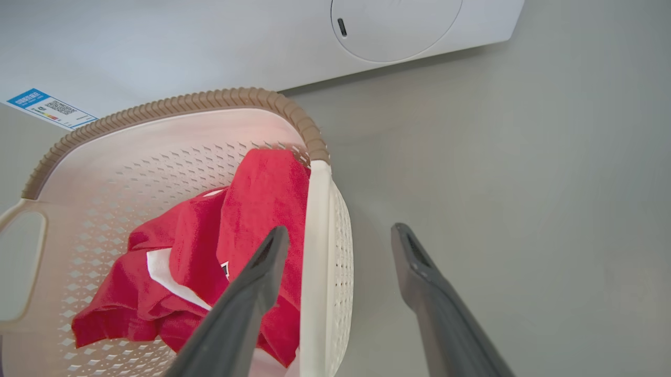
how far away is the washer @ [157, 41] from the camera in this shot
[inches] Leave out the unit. 9.4
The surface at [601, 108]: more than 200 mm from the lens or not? Yes
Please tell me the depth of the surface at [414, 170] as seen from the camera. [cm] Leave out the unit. 29.5
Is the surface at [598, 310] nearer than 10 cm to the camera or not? No
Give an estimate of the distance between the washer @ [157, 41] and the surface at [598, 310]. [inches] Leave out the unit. 18.5
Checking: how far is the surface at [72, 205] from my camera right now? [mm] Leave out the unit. 258
